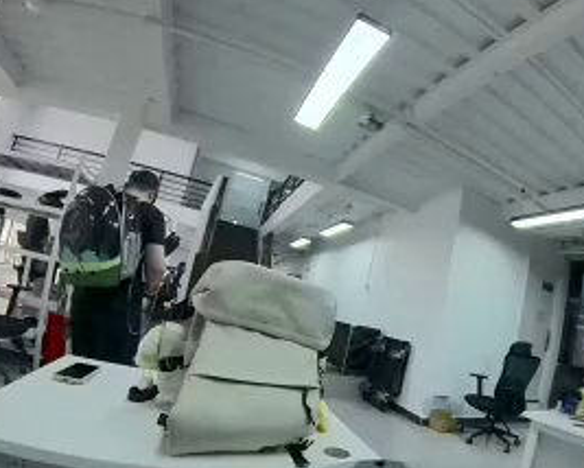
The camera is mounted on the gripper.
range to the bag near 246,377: 53.9 cm.
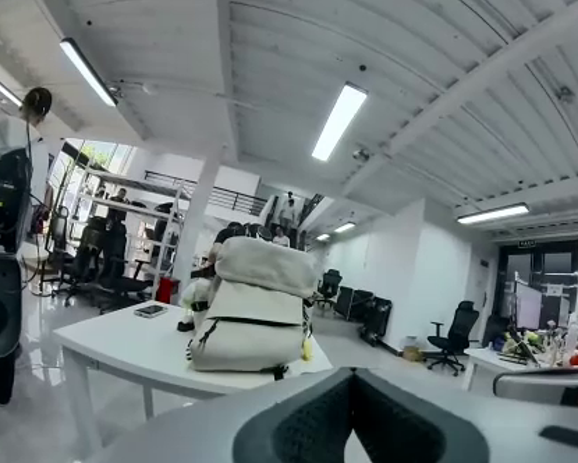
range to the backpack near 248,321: 49.7 cm.
